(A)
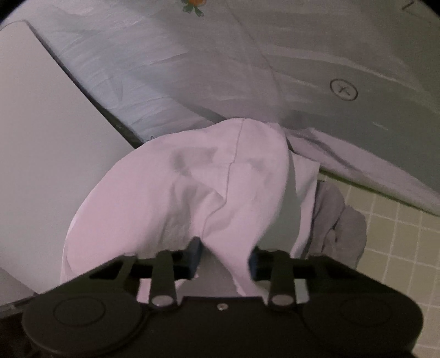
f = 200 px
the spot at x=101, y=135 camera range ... 322 millimetres
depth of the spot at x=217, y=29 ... 170 millimetres
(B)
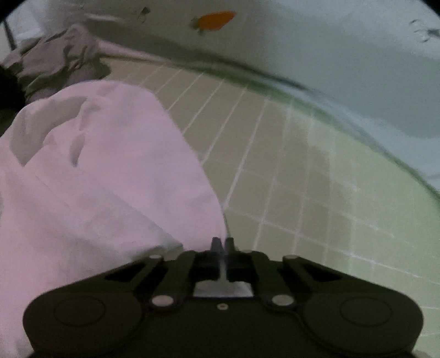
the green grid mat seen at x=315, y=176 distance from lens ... 220 millimetres
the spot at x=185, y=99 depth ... 263 millimetres
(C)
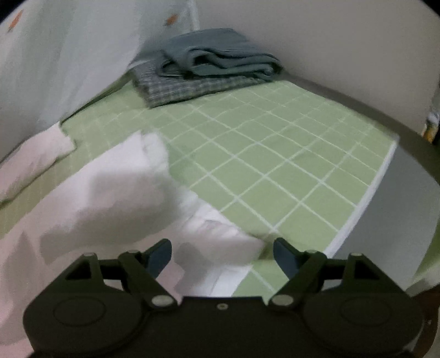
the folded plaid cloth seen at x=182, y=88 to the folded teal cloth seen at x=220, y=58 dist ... 89 millimetres
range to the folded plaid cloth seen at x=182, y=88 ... 322 millimetres
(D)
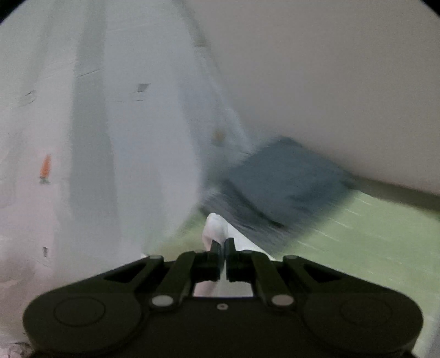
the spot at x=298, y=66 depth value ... 380 millimetres
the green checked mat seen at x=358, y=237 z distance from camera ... 330 millimetres
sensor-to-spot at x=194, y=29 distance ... 492 millimetres
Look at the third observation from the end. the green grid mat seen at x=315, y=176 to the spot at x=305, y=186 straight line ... 24 millimetres
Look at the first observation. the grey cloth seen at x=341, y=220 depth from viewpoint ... 190 millimetres
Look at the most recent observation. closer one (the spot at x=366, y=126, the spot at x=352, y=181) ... the spot at x=366, y=126
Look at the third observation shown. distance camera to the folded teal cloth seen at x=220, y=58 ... 311 millimetres
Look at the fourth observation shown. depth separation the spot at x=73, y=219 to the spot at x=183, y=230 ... 189 millimetres
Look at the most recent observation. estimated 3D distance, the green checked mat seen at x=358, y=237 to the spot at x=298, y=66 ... 386 millimetres
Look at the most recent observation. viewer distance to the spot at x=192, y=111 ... 545 millimetres
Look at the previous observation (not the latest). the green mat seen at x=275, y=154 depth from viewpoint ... 237 millimetres
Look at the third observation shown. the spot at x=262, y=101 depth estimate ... 325 millimetres
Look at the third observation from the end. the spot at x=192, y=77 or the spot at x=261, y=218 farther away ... the spot at x=192, y=77
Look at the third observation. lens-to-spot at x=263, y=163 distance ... 231 millimetres
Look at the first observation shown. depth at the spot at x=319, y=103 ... 191 millimetres
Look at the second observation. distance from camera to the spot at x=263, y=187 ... 203 millimetres
